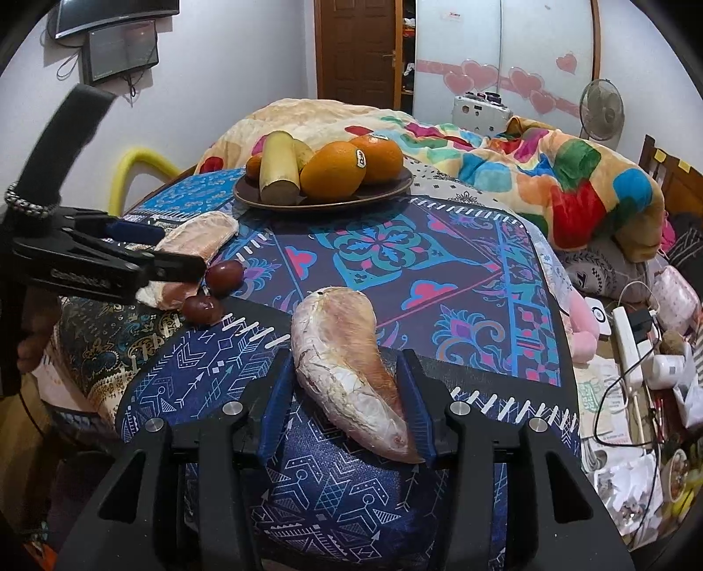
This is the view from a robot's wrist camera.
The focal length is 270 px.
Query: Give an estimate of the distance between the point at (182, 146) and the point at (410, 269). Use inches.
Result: Around 61.7 in
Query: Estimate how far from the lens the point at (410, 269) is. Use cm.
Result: Around 18.1 cm
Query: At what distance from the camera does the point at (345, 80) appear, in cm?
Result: Around 203.9 cm
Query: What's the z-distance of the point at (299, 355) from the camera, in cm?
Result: Around 10.5 cm
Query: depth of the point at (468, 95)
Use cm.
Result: Around 122.9 cm
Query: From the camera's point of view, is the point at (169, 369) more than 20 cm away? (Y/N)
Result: N
